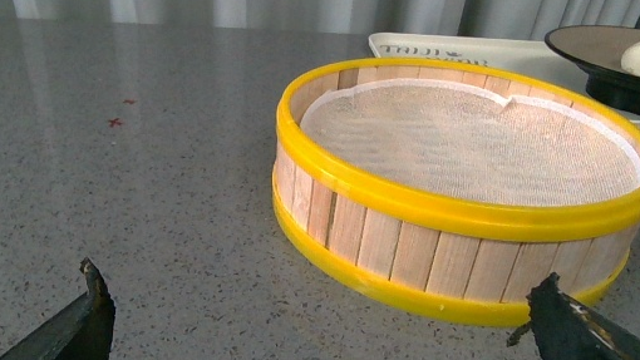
Q1. How much left-right adjustment before the fingers are lined up with the wooden steamer basket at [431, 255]?
A1. 6.2 cm to the right

Q2. Would moving the gripper 5.4 cm in its pointing direction leave it still before the wooden steamer basket? (yes/no)
A2. yes

